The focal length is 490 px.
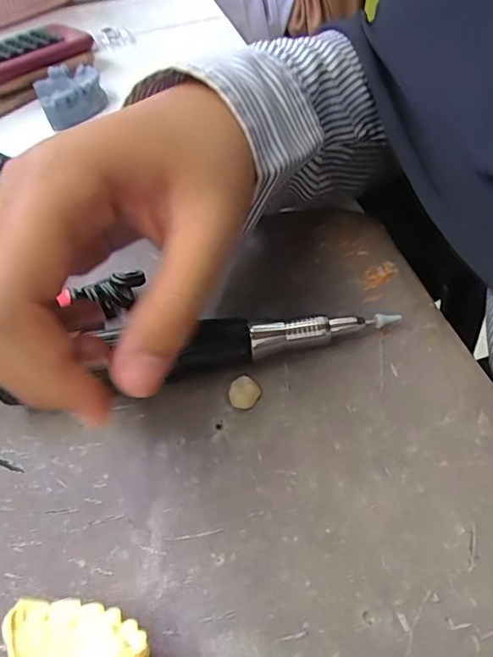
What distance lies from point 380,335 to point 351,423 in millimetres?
49

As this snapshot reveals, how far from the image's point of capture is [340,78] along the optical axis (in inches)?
9.52

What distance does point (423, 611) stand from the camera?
0.502ft

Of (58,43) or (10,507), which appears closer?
(10,507)

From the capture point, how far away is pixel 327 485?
0.182 meters

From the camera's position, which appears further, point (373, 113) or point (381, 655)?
point (373, 113)

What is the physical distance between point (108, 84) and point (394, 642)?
1.539 feet

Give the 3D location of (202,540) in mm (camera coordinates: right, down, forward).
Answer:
(-15, 75, 173)

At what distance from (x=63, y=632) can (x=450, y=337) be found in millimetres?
187

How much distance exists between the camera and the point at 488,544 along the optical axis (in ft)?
0.538

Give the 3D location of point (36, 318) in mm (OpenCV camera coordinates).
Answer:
(-52, -2, 122)

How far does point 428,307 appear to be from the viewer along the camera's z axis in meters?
0.237

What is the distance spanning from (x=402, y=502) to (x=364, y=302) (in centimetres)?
9.9

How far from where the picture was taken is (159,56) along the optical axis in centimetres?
55.2

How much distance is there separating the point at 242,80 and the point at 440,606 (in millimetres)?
188

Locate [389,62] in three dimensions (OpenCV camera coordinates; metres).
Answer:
(0.075, -0.140, 0.258)

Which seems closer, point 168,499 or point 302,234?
point 168,499

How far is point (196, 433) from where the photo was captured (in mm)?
202

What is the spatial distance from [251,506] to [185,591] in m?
0.035

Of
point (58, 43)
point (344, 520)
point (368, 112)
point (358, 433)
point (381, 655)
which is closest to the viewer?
point (381, 655)

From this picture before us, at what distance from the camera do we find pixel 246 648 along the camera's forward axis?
5.92 inches

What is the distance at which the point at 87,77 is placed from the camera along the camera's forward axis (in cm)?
41.5

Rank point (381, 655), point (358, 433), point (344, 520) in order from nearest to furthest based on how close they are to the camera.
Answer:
point (381, 655)
point (344, 520)
point (358, 433)
